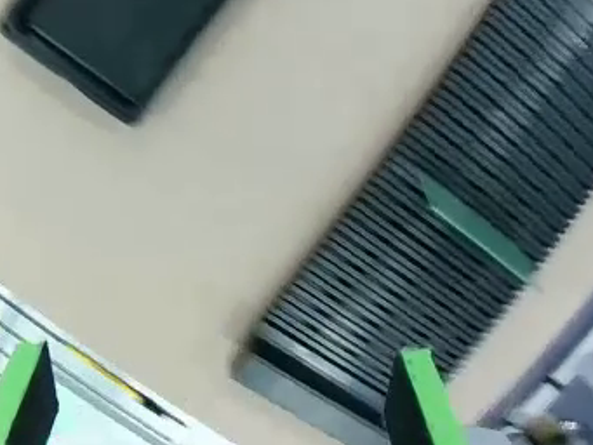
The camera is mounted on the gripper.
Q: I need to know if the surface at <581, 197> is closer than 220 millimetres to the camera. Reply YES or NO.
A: NO
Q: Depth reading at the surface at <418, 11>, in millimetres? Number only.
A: 481
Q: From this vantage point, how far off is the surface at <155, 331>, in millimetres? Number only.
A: 528
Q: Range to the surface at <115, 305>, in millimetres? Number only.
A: 517
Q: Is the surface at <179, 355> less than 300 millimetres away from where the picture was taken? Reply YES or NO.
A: NO
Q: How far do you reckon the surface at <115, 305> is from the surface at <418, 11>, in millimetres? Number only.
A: 355
